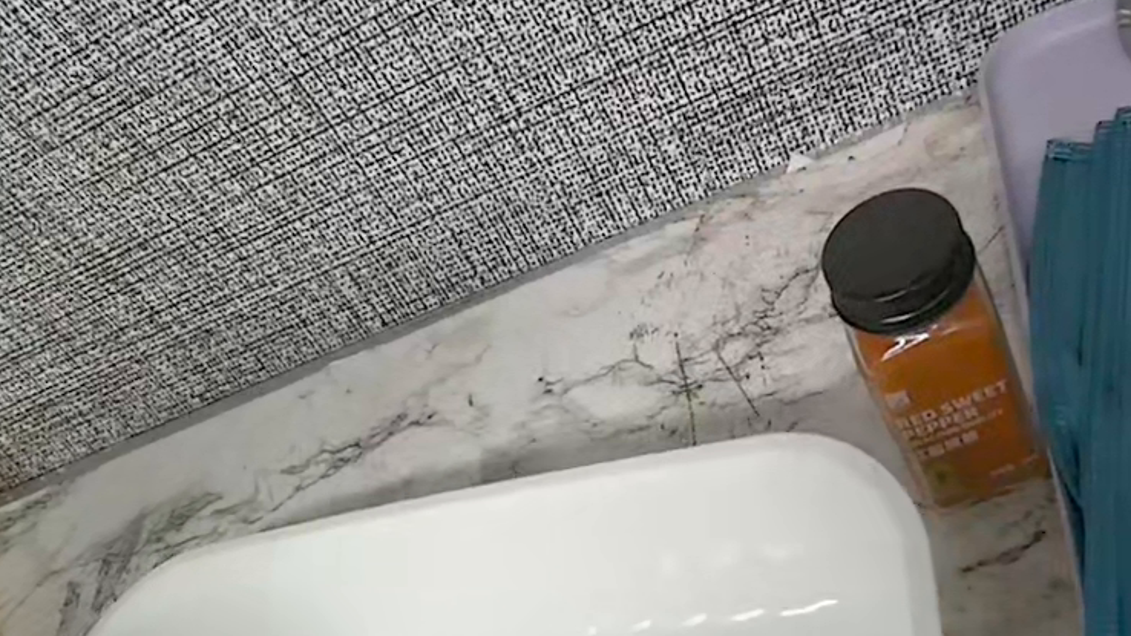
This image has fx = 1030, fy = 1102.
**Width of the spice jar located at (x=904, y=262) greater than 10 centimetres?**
No

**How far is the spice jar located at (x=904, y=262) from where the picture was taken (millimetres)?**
302

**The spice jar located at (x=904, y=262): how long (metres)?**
0.105

